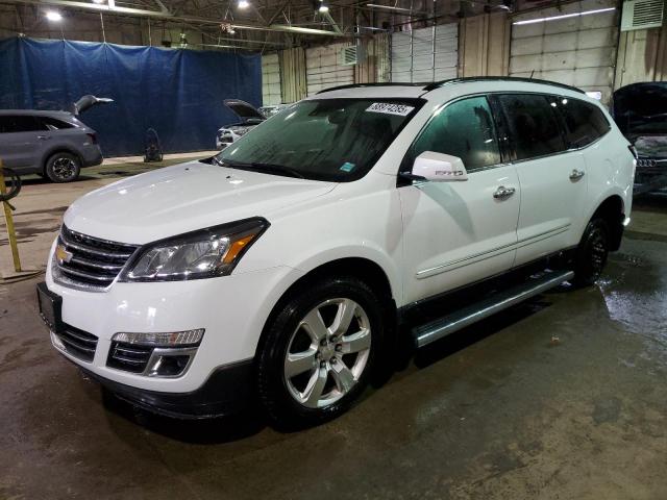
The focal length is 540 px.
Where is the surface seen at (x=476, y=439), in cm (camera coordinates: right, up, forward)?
(67, -88, 249)

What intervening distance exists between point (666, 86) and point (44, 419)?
8259mm

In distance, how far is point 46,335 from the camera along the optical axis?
367cm

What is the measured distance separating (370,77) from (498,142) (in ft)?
60.5

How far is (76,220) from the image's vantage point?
2.57 meters

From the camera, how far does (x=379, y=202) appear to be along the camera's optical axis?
2.64 meters

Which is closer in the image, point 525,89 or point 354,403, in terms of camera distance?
point 354,403

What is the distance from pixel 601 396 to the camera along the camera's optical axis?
2.86 meters

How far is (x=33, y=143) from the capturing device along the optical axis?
10859 millimetres

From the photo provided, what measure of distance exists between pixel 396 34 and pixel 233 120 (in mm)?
6740

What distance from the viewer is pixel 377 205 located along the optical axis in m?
2.63

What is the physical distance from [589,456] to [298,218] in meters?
1.66

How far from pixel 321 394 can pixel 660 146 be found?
6807mm

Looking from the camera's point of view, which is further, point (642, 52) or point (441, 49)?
point (441, 49)

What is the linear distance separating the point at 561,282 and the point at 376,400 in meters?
1.83

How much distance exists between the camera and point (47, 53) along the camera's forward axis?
15094 mm

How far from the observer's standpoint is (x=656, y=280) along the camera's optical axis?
4684 mm

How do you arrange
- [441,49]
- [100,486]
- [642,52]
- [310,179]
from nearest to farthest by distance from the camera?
[100,486] → [310,179] → [642,52] → [441,49]

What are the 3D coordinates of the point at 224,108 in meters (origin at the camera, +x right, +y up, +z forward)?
(-3.87, 5.01, 19.08)

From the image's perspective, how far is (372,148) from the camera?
2857mm

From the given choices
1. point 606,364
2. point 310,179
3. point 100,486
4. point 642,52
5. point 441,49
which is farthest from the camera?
point 441,49

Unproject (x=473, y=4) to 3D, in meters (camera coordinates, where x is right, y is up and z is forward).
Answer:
(4.32, 7.56, 16.55)
